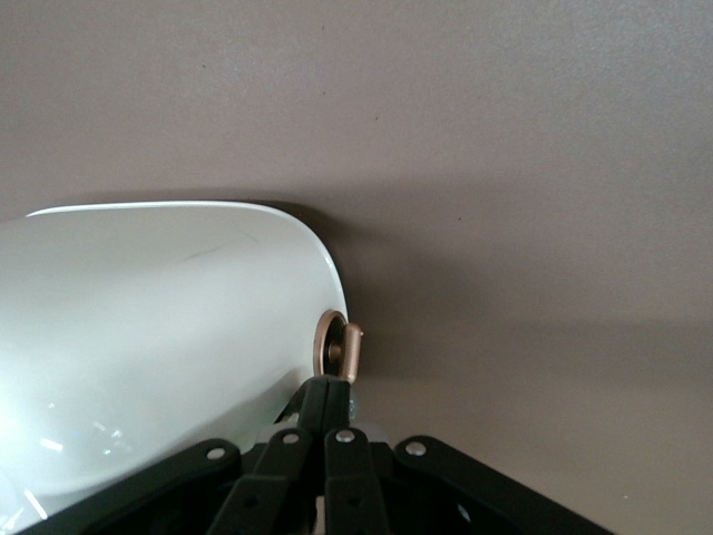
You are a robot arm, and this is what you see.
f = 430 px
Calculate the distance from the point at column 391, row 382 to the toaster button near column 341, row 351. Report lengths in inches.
2.4 inches
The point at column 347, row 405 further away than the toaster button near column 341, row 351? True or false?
false
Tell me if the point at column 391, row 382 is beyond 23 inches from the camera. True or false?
false
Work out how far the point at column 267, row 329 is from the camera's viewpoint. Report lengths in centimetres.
15.6 centimetres
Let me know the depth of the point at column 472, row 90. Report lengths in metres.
0.189 metres
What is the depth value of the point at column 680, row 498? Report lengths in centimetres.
22.2 centimetres
